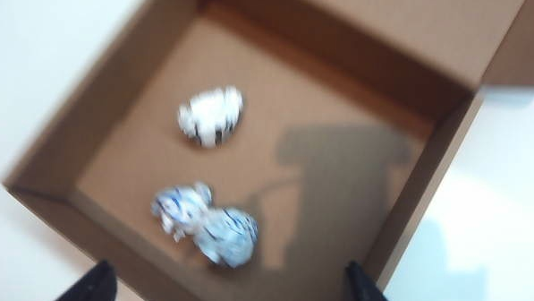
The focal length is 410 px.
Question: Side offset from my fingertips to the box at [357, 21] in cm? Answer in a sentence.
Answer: The lateral move that lines the hand up with the box at [357, 21] is 5.7 centimetres right.

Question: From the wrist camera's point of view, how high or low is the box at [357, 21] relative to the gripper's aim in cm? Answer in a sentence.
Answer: The end-effector-frame vertical offset from the gripper line to the box at [357, 21] comes out to 0.5 centimetres up.

